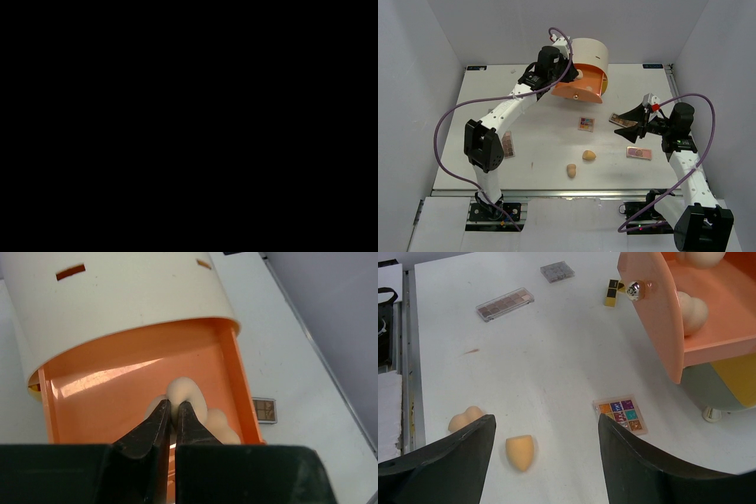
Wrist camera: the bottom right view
Input: closer to the fingers: the orange sponge at (520, 453) or the tan sponge at (464, 419)
Output: orange sponge
Input: The colourful palette at (621, 413) - right of the hand or not? Reply YES or NO.
Output: YES
Input: Is the colourful palette at (621, 413) beyond where the jaws end up after a 0.07 m advance along their pointing direction? Reply YES or NO.
Output: YES
